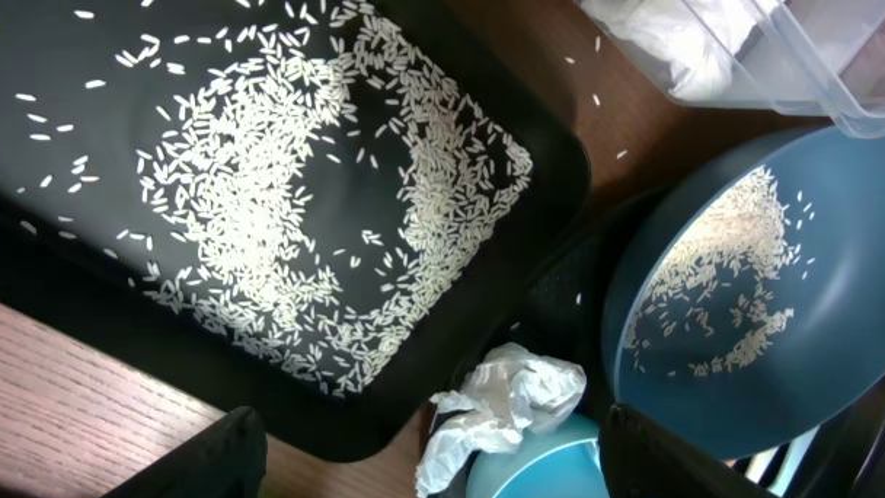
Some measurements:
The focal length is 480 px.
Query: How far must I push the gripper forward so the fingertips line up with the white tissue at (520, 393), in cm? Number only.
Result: 11.7
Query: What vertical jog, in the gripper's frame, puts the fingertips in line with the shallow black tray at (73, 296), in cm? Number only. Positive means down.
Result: 2.6
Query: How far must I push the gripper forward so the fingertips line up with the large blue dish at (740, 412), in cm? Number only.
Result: 15.7
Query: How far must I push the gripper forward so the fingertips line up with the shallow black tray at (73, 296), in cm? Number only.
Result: 9.9
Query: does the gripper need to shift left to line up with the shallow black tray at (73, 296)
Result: yep
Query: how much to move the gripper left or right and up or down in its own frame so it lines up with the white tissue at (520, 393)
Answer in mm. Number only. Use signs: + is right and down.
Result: [44, 93]
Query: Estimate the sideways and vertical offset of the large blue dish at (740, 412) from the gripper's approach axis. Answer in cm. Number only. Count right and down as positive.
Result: [19.5, 14.4]
